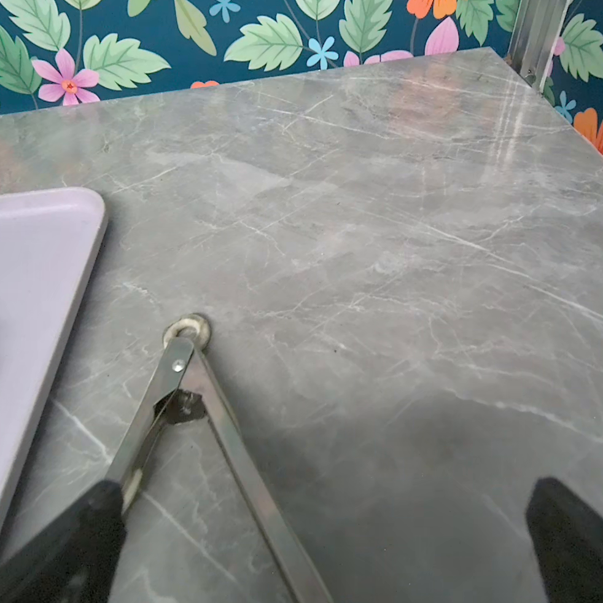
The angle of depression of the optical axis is 52°.
